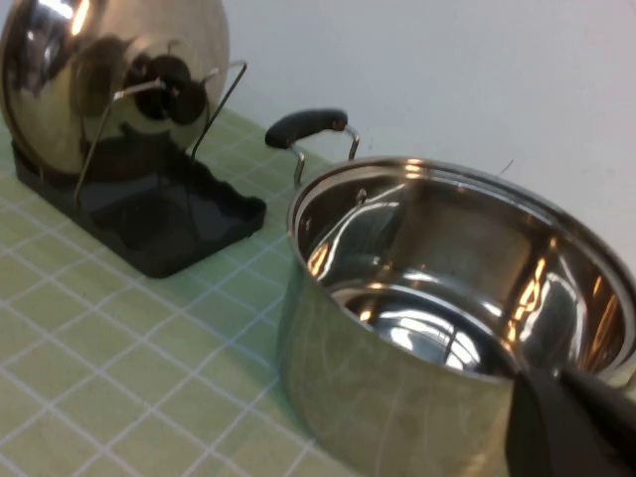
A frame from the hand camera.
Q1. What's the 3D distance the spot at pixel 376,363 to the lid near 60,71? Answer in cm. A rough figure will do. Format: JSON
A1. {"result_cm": 31}

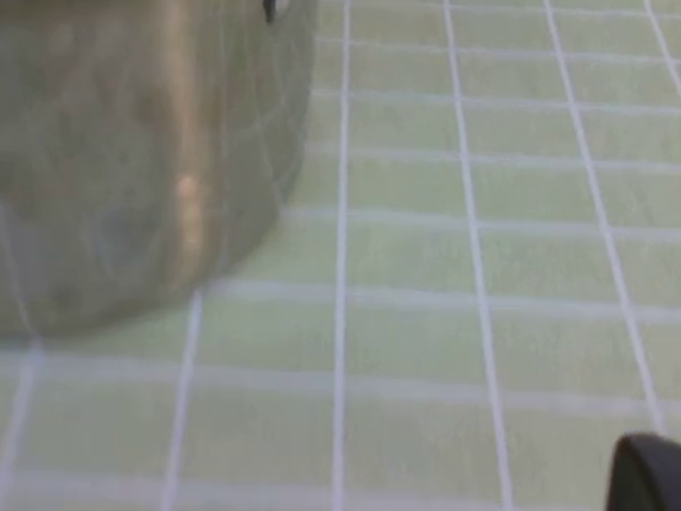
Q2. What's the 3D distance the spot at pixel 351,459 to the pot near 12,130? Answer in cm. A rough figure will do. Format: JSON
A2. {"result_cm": 13}

